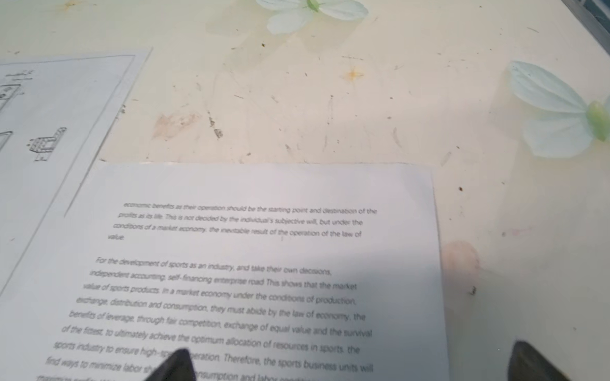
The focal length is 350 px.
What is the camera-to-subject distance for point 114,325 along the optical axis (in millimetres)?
181

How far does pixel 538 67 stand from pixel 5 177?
364mm

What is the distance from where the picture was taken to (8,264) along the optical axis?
211 millimetres

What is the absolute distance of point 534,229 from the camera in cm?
16.7

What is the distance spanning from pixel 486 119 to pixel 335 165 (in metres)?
0.10

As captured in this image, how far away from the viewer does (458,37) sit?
0.837ft

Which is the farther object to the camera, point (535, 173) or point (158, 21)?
point (158, 21)

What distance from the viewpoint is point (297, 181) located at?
0.21 metres

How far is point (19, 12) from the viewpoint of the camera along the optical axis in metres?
0.38

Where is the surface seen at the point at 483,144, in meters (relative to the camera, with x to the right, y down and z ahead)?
(0.110, -0.026, 0.199)

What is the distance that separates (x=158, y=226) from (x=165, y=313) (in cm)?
4.8

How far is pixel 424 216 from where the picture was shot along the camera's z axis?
0.18 metres

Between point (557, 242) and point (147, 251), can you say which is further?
point (147, 251)

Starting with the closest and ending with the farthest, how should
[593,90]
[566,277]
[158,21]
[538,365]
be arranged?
[538,365]
[566,277]
[593,90]
[158,21]

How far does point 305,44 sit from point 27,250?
0.22 metres

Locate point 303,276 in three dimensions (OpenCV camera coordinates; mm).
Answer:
(1, 39, 177)

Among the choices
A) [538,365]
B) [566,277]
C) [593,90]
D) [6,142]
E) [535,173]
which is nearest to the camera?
[538,365]

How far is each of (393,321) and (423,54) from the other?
0.18 metres

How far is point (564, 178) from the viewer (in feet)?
0.58

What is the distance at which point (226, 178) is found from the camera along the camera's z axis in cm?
21.8

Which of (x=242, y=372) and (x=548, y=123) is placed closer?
(x=242, y=372)

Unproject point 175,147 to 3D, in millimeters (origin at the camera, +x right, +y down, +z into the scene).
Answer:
(-82, -27, 238)

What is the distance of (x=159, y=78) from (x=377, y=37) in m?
0.17
